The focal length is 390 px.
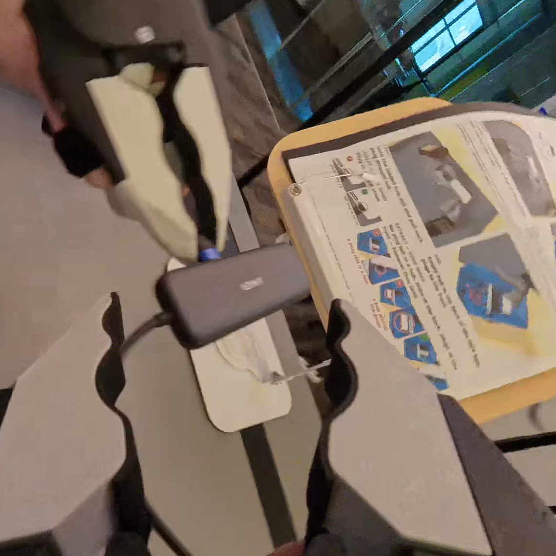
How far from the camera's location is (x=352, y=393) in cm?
9.0

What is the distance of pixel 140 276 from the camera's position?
43.0cm

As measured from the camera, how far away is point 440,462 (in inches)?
2.90

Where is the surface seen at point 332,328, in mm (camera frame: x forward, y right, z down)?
(130, 17, 18)

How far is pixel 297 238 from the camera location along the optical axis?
1.336 ft

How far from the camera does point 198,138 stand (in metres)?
0.210

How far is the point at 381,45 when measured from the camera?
3.858 metres

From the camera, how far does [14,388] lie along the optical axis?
0.078 metres

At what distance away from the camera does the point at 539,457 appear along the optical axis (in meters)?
3.676

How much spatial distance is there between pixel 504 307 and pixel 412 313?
0.091 meters

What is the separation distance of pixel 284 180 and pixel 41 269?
0.257 m

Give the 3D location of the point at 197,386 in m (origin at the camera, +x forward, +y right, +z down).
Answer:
(0.418, -0.092, 0.124)

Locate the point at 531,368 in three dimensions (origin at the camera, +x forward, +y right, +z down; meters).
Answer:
(0.393, 0.233, 0.090)

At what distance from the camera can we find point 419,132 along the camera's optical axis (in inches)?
18.63
